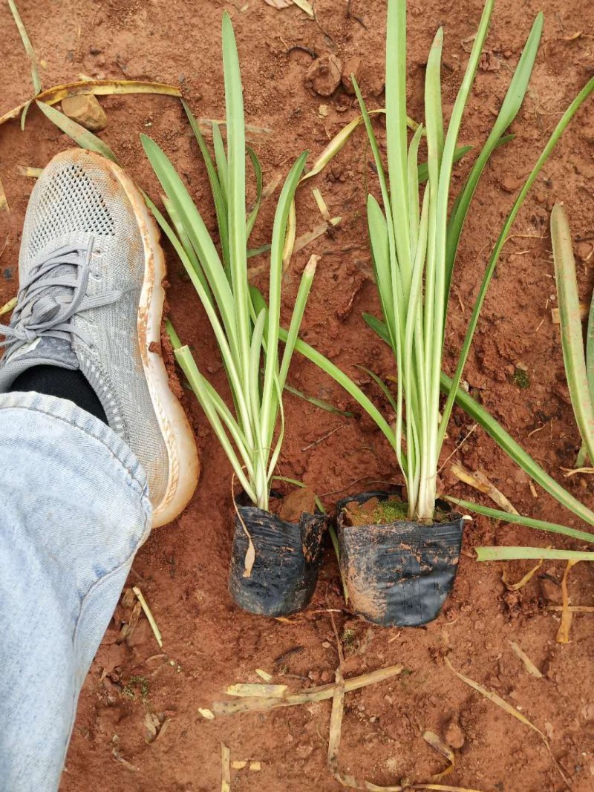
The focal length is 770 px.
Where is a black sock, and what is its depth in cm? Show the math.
Pixel: (61, 387)
Endpoints: (19, 374), (101, 402)
Size in the image = √((101 − 19)² + (402 − 374)²) = 87 px
True size ≈ 6.3 cm
Distance = focal length × true size / size in the image = 770 × 6.3 / 87 = 55.8 cm
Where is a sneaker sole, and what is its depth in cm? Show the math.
Pixel: (155, 364)
Endpoints: (114, 164), (180, 509)
Size in the image = √((180 − 114)² + (509 − 164)²) = 351 px
True size ≈ 26.9 cm
Distance = focal length × true size / size in the image = 770 × 26.9 / 351 = 59.0 cm
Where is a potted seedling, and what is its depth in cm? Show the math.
Pixel: (242, 351)
Endpoints: (223, 18), (275, 612)
Size in the image = √((275 − 223)² + (612 − 18)²) = 596 px
True size ≈ 41.9 cm
Distance = focal length × true size / size in the image = 770 × 41.9 / 596 = 54.1 cm
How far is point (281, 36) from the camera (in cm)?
60.3
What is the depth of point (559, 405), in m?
0.585
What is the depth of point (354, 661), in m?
0.590
